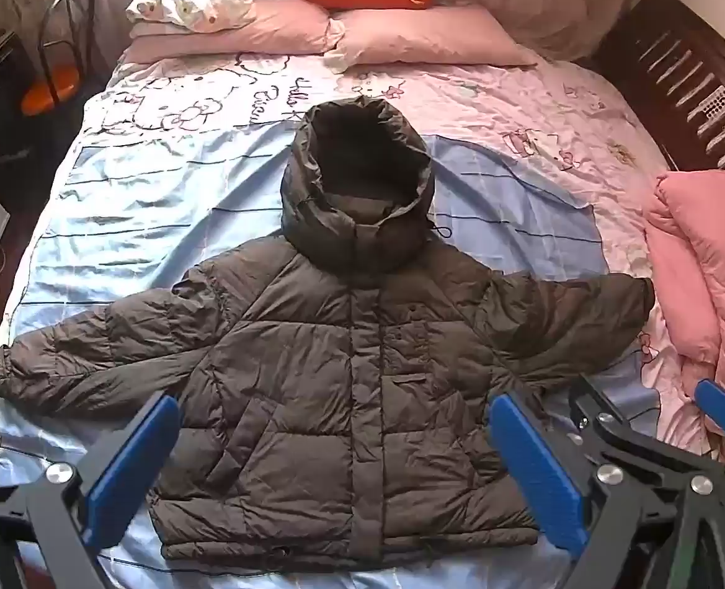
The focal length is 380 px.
1. Given the bed near 134,213 and the spot at 456,66, return the one closer to the camera.
the bed near 134,213
2. At which pixel can you see a dark brown hooded puffer jacket, and how far away, in inches?
333,375, 22.2 inches
